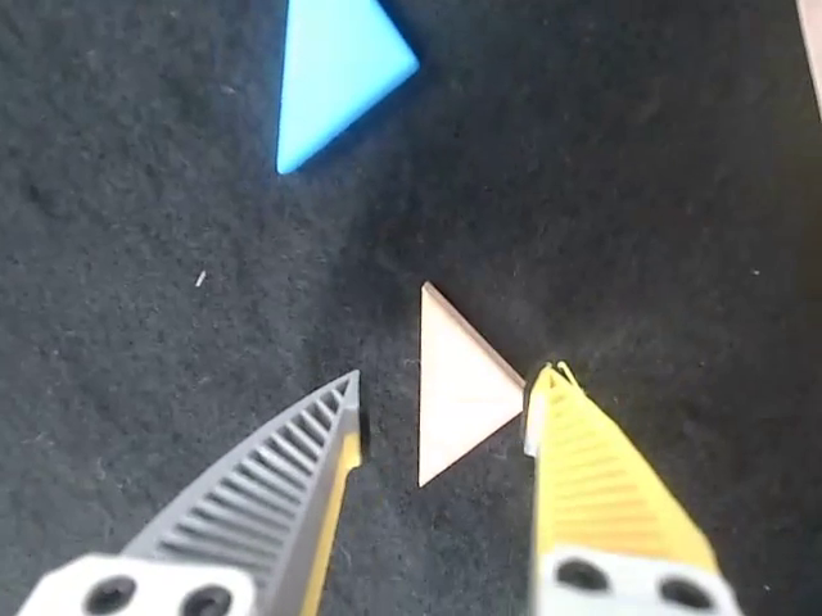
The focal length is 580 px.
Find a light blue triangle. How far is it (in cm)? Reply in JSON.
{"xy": [337, 71], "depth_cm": 10.5}
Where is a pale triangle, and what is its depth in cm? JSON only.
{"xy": [461, 392], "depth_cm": 13.5}
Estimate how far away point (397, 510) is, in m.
0.148
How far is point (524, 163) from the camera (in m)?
0.117
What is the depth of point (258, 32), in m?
0.112
